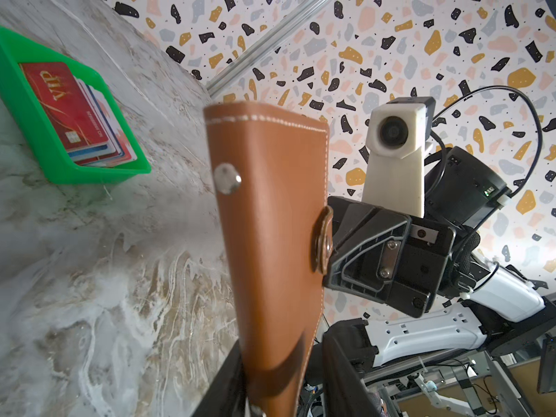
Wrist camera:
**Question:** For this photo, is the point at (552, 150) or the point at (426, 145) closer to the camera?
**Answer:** the point at (426, 145)

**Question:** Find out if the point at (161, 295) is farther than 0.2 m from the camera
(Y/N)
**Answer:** Y

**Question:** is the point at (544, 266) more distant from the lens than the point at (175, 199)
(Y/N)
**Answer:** Y

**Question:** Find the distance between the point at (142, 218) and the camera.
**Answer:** approximately 0.298 m

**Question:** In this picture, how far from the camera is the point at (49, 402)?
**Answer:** approximately 0.155 m

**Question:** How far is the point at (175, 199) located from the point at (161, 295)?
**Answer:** approximately 0.153 m

